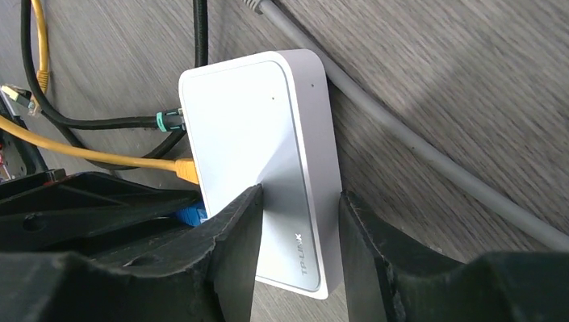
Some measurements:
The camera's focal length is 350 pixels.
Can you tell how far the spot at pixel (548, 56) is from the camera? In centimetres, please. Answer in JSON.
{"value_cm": 9.7}
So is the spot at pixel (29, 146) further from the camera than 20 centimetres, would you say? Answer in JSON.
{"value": true}
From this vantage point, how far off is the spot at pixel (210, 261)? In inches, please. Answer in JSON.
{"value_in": 3.0}
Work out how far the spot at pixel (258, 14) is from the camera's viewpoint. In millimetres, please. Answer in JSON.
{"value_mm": 154}
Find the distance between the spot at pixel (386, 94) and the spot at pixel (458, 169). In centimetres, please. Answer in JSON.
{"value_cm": 3.8}
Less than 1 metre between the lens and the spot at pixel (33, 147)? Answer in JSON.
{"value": true}
